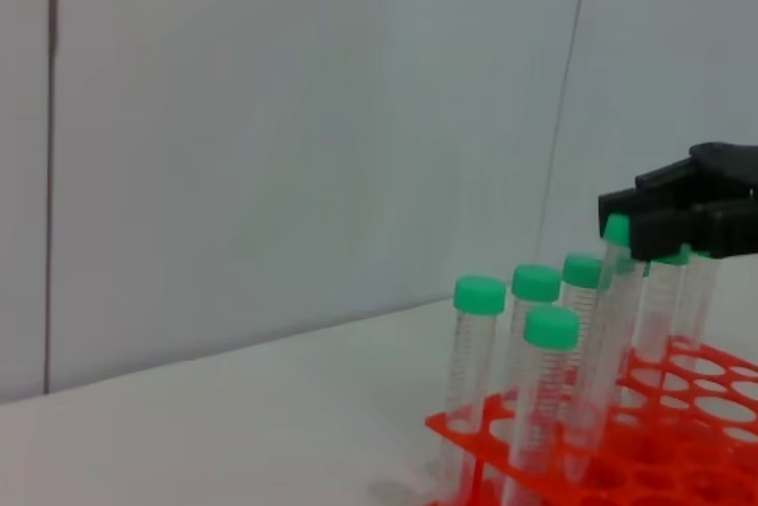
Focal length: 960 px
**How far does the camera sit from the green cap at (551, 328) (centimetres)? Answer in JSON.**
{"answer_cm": 35.9}

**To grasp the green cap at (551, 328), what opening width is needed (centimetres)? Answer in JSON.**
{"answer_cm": 1.9}

